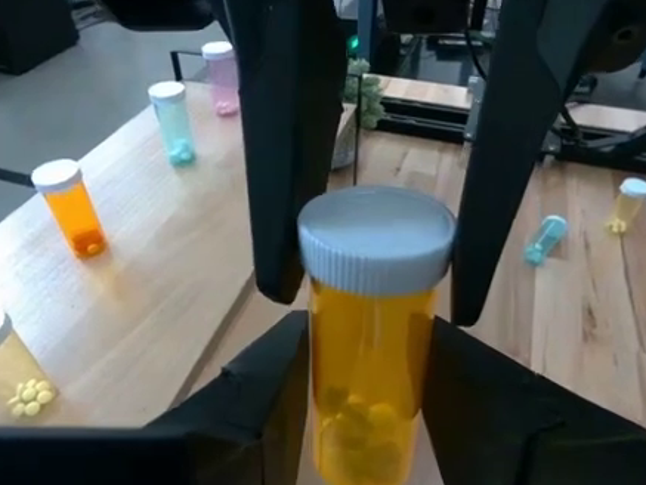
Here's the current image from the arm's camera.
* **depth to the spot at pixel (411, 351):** 9.0 cm
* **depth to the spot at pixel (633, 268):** 49.4 cm
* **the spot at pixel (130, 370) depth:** 25.2 cm
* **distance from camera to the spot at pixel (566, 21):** 8.3 cm
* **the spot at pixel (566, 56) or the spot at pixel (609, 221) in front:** The spot at pixel (566, 56)
